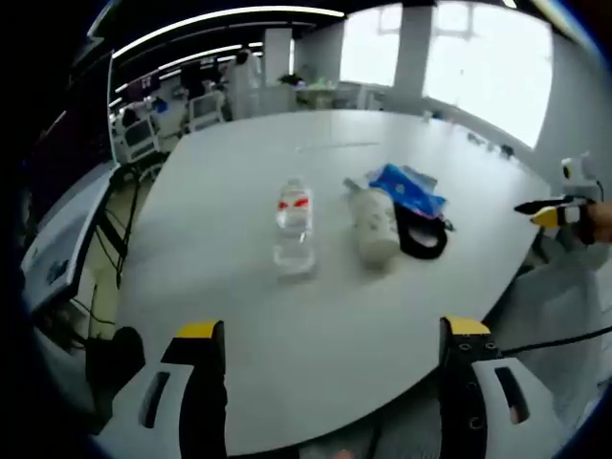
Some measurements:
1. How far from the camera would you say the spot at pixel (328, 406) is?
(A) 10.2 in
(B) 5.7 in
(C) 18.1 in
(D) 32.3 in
(B) 5.7 in
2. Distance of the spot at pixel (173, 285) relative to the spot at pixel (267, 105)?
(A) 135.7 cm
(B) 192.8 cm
(A) 135.7 cm
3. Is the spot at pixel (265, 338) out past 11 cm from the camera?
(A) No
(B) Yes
(B) Yes
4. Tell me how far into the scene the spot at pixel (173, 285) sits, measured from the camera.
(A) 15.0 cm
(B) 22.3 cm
(B) 22.3 cm
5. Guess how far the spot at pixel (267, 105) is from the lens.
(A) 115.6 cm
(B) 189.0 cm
(A) 115.6 cm
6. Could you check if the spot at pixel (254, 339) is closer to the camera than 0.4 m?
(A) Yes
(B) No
(A) Yes
